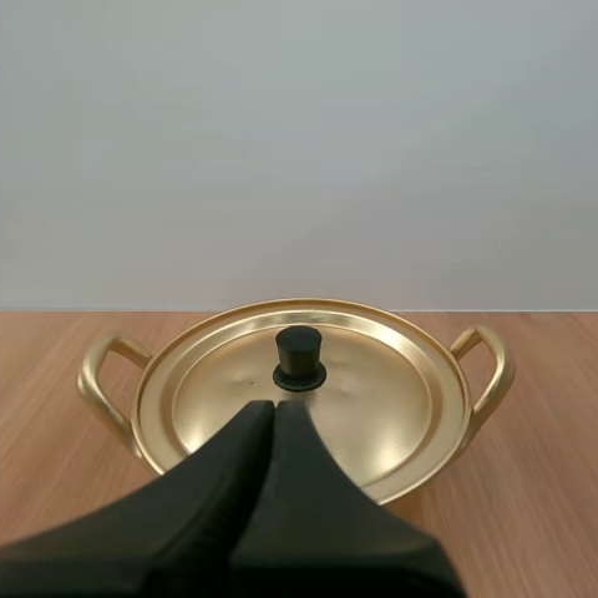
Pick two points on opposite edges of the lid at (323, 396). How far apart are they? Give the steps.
True size ≈ 16.6 cm
Edges: (145, 371), (468, 417)
Size in the image = √((468 − 145)² + (417 − 371)²) = 326 px
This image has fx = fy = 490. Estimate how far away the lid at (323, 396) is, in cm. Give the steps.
Distance from the camera = focal length × true size / size in the image = 490 × 16.6 / 326 = 25.0 cm
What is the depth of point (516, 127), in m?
0.375
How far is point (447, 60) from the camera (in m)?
0.350
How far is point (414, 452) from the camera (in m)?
0.214
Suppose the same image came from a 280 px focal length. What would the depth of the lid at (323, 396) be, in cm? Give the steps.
Distance from the camera = focal length × true size / size in the image = 280 × 16.6 / 326 = 14.3 cm
